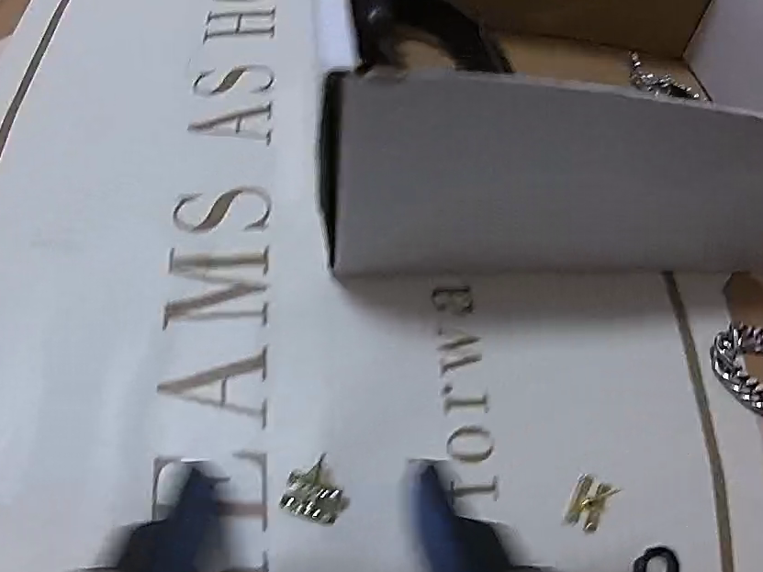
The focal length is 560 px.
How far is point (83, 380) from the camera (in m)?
0.14
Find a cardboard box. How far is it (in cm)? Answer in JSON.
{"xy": [543, 166], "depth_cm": 10.8}
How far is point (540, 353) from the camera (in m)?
0.14
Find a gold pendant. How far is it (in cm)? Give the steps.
Location: (313, 493)
Opposite edges: (296, 470), (326, 524)
Size in the image = sqrt((326 - 296)^2 + (524 - 470)^2) = 62 px
Physical size ≈ 1.4 cm
Depth = focal length * physical size / size in the image = 560 * 1.4 / 62 = 12.6 cm
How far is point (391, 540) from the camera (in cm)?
12.2
